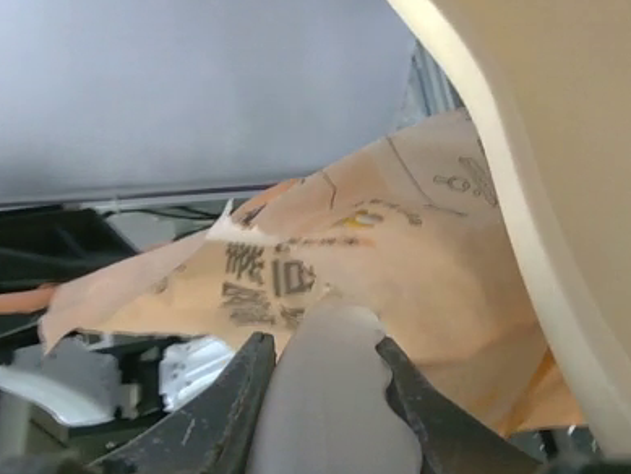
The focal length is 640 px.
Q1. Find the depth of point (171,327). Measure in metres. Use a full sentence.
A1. The distance from the camera to point (171,327) is 0.231m.

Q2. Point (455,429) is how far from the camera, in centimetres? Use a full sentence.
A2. From the lens, point (455,429) is about 8.6cm away.

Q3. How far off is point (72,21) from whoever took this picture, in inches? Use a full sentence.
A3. In this image, the depth of point (72,21) is roughly 25.3in.

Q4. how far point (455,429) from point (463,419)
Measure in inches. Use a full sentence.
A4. Going straight from point (455,429) to point (463,419) covers 0.2in.

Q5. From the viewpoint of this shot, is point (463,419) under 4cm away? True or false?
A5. False

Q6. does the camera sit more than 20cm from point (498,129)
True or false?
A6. False

